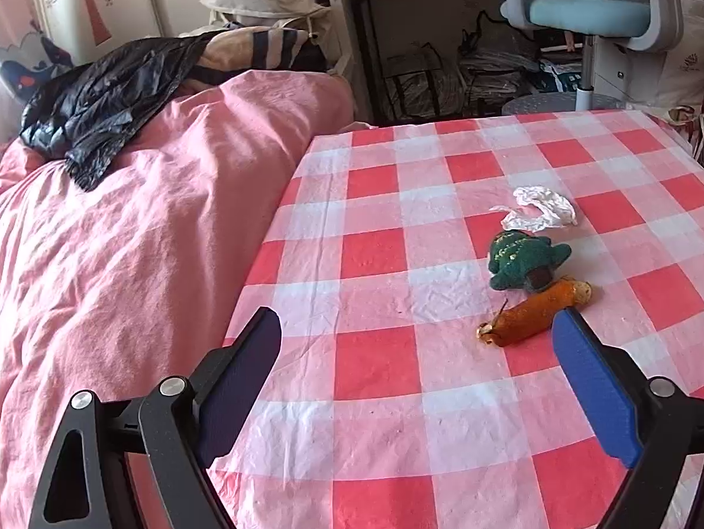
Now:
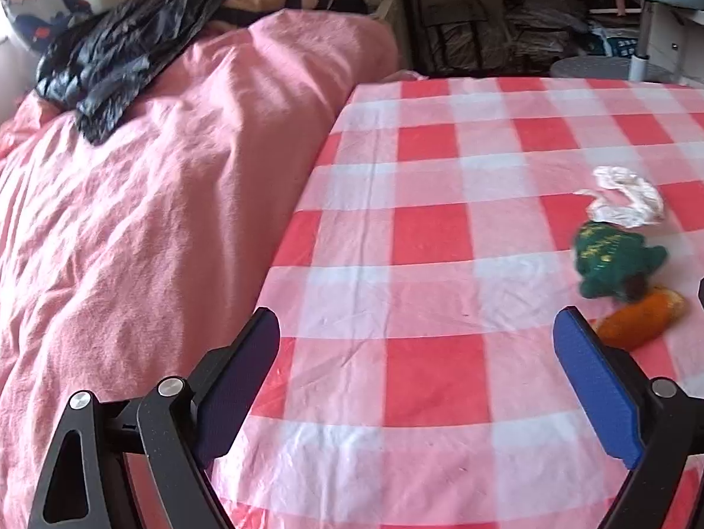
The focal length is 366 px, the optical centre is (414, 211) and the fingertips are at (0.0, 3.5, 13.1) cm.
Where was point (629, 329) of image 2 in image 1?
[537, 312]
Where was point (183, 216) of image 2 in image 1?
[171, 246]
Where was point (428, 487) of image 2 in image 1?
[371, 447]
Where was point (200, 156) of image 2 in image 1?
[183, 198]
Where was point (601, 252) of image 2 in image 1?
[509, 253]
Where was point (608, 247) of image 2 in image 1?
[515, 249]
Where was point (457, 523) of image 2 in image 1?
[396, 477]
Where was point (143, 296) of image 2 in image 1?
[139, 308]
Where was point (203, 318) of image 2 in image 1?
[189, 326]
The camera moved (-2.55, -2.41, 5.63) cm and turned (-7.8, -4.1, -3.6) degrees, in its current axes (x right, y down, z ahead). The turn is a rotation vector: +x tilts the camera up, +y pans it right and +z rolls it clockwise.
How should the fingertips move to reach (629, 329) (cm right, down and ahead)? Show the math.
Same point in image 1: (537, 312)
Lens distortion: too large to triangulate
Depth ≈ 16.9 cm
Right of the camera ≈ 11.9 cm
Down from the camera ≈ 6.5 cm
From the fingertips = (right, down, depth) - fingertips = (11.9, 6.5, 16.9) - (0.0, 3.5, 13.1) = (11.9, 3.0, 3.8) cm
If I closed now, would that point be between the fingertips? no
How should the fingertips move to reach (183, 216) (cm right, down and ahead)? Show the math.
Same point in image 1: (171, 246)
Lens distortion: too large to triangulate
Depth ≈ 23.5 cm
Right of the camera ≈ -17.4 cm
Down from the camera ≈ 0.4 cm
From the fingertips = (right, down, depth) - fingertips = (-17.4, 0.4, 23.5) - (0.0, 3.5, 13.1) = (-17.4, -3.1, 10.4) cm
If I closed now, would that point be between the fingertips? no
